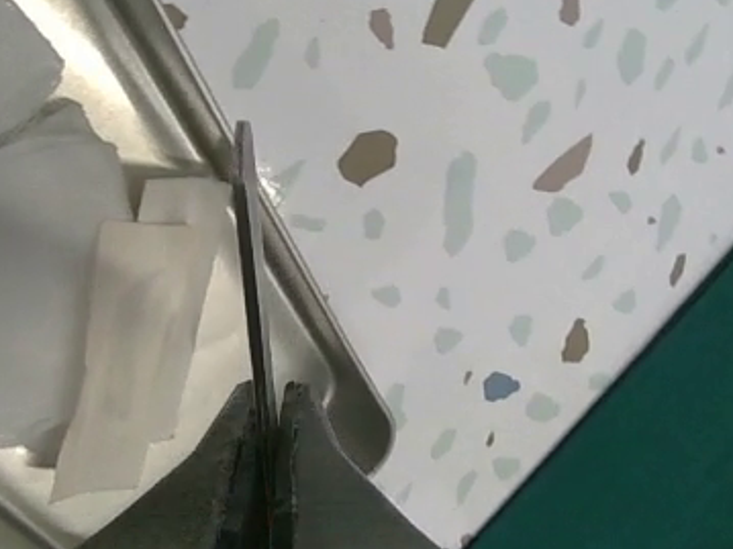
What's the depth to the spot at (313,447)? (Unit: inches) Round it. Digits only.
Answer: 4
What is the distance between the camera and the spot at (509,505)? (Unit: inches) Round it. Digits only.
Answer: 12
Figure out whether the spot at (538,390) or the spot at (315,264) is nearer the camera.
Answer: spot at (315,264)
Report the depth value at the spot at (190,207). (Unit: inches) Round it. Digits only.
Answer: 7
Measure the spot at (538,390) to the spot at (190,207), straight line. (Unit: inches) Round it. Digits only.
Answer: 7
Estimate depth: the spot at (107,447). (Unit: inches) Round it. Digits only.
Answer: 8
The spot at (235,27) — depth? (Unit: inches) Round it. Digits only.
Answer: 7
